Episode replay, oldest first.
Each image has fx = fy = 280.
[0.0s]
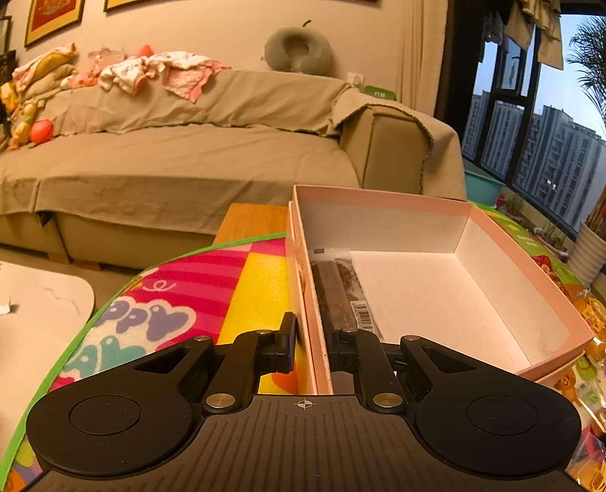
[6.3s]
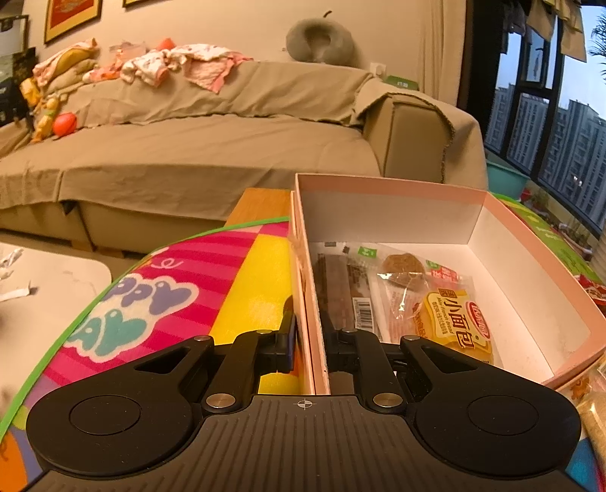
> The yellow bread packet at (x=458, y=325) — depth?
15.8 cm
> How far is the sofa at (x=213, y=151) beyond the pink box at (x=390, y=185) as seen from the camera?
50.5 cm
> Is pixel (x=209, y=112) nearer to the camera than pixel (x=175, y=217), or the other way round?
pixel (x=175, y=217)
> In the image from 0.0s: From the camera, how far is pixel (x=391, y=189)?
71.4 cm
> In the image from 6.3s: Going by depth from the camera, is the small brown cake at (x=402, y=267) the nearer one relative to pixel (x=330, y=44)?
yes
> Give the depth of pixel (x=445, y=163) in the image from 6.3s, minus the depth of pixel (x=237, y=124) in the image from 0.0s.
-49.8 cm
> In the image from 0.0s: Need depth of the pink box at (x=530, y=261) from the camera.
17.0 cm
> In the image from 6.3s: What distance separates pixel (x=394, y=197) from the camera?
23.5 cm
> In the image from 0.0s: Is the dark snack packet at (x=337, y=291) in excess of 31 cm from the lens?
no
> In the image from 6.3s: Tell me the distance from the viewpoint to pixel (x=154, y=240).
85.9 cm
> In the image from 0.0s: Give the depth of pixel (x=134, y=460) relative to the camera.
3.5 cm
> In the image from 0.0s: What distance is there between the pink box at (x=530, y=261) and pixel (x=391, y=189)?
57.2 cm
